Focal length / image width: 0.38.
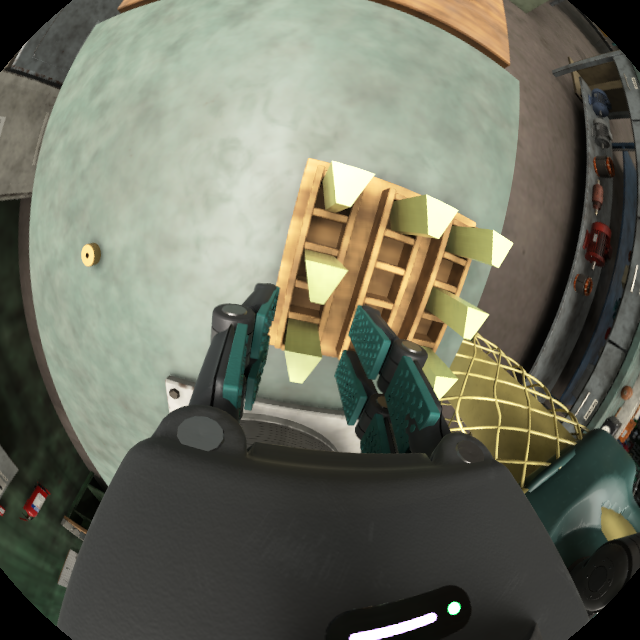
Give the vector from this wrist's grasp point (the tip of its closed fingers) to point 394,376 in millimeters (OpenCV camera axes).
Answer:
(34, 7, -38)

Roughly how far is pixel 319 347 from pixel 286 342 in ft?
0.08

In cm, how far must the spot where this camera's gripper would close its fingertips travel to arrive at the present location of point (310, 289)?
3.7

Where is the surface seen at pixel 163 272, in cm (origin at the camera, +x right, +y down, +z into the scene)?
(-15.9, -4.8, 21.0)

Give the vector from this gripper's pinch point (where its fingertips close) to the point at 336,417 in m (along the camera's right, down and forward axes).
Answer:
(0.025, 0.101, 0.147)

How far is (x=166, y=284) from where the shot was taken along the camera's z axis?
0.21 meters

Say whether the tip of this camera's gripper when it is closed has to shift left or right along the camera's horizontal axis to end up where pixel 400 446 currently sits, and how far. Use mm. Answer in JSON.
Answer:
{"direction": "right", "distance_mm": 30}

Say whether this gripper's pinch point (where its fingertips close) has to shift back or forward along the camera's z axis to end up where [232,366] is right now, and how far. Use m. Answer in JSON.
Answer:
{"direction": "back", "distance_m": 0.072}

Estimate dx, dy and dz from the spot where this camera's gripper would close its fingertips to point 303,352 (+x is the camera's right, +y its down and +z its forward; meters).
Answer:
(-0.006, 0.006, 0.033)

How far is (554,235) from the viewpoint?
3.396 ft

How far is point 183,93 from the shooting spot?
14.0cm

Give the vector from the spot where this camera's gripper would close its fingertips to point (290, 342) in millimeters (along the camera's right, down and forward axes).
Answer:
(-16, 0, 41)

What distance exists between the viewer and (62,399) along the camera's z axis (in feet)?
0.88

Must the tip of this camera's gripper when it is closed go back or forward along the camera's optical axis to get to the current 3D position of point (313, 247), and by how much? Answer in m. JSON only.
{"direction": "forward", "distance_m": 0.057}

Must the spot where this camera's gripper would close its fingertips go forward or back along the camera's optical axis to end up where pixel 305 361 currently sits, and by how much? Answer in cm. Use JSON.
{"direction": "forward", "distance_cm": 3.3}

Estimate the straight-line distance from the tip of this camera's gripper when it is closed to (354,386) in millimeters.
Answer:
30

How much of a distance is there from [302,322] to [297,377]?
0.06 metres

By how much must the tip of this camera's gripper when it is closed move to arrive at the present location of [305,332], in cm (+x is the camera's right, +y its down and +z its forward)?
(-0.6, -0.6, 6.4)

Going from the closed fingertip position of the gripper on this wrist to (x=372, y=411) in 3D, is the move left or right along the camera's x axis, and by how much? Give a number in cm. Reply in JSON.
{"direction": "right", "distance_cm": 2.8}
